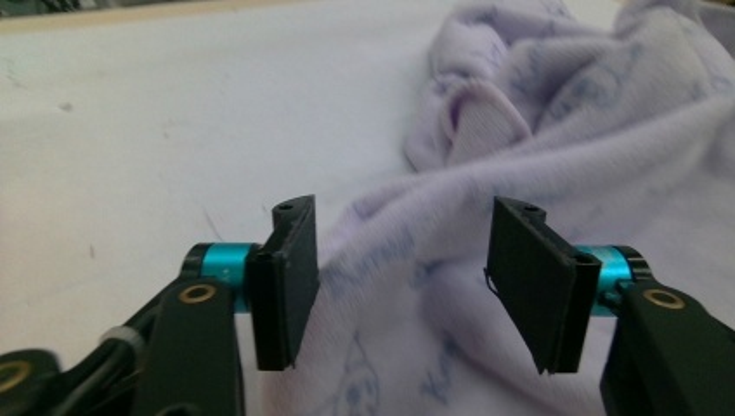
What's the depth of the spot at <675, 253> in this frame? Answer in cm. 15.9 cm
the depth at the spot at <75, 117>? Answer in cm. 18.8 cm
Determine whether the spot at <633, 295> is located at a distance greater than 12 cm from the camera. no
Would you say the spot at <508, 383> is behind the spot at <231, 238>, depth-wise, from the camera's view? no
